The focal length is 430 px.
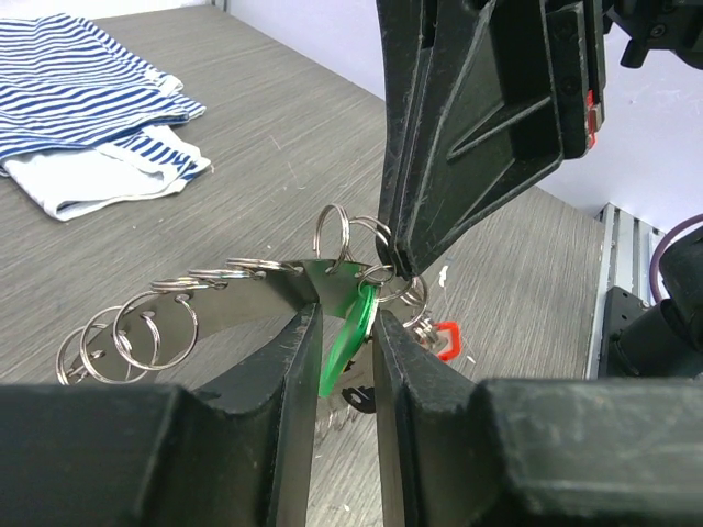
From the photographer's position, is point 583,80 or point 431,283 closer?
point 583,80

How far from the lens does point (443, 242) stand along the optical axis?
132mm

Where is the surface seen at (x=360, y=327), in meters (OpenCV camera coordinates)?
(0.003, 0.020, 0.138)

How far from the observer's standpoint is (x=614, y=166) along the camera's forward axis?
606mm

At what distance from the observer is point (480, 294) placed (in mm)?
412

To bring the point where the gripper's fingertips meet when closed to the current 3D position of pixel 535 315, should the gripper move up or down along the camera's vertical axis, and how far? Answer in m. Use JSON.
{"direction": "down", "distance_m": 0.031}

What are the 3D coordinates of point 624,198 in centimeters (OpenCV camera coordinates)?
(39.9, -9.9, 62.4)

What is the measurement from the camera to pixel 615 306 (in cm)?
44.5

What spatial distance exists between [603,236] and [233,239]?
18.73 inches

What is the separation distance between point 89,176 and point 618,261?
0.58m

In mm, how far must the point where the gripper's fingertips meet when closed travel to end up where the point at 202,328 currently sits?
55

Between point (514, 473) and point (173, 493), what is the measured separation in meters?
0.03

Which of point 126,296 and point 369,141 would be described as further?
point 369,141

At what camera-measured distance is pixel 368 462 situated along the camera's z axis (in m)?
0.27

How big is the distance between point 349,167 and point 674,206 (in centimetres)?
46.8

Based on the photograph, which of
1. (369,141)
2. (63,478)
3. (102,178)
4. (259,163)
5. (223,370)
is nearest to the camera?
(63,478)

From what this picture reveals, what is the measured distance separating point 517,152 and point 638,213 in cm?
59.1

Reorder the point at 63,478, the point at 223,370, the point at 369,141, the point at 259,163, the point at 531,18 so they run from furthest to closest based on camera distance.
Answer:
the point at 369,141, the point at 259,163, the point at 223,370, the point at 531,18, the point at 63,478

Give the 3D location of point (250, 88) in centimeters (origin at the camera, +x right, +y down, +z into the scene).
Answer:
(-13.0, -22.9, 55.3)

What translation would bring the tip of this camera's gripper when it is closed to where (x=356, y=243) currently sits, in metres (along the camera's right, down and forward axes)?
(0.007, -0.038, 0.259)

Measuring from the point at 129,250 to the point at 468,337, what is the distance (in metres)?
0.28

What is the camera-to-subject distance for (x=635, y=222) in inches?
24.38

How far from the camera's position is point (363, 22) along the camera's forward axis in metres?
0.65

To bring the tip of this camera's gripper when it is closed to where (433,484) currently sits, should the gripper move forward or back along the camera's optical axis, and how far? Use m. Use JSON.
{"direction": "back", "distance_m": 0.092}

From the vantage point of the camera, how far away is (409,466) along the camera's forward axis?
0.208 feet

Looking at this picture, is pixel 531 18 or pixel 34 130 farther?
pixel 34 130

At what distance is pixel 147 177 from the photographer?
0.38 metres
